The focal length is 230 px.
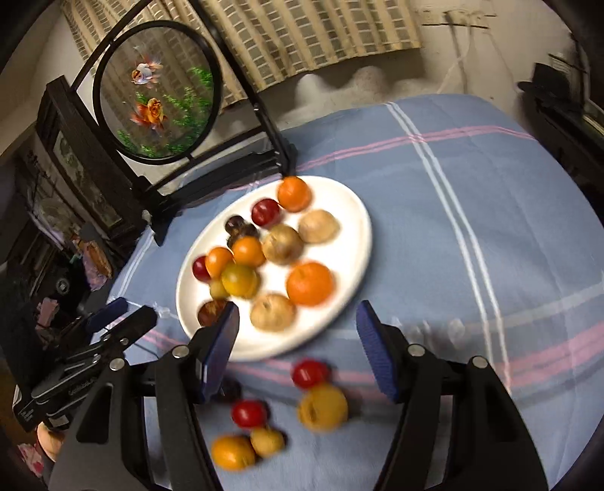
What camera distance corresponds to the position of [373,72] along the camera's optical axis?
69.5cm

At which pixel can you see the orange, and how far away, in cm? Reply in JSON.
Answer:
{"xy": [295, 193], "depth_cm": 29.2}

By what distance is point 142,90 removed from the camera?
270 millimetres

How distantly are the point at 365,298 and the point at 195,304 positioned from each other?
209 mm

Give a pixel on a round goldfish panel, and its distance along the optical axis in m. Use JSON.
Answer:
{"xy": [159, 87], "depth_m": 0.274}

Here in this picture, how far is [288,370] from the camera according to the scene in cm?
19.0

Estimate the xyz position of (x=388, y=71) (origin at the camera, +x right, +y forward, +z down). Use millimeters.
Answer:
(357, 677, -696)

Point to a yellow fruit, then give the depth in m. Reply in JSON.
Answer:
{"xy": [322, 407], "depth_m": 0.131}

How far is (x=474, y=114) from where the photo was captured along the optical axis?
10.80 inches

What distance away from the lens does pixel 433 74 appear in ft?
2.049

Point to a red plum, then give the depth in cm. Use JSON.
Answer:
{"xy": [308, 372], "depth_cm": 16.1}

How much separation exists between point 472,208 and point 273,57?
0.851 metres

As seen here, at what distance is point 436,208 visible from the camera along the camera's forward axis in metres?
0.217

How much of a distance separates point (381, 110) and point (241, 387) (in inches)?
20.20

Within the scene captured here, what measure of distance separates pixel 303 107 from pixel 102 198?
1.425 meters

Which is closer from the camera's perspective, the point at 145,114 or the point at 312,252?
the point at 312,252

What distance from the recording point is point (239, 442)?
137 mm

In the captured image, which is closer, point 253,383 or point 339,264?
point 253,383

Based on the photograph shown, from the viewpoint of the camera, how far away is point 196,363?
0.071 metres

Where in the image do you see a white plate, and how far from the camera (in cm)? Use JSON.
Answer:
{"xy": [358, 211], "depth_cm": 23.4}

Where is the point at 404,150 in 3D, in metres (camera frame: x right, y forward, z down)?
(0.153, 0.291, -0.139)

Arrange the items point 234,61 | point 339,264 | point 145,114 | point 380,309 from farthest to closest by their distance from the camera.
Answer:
point 145,114 → point 234,61 → point 339,264 → point 380,309
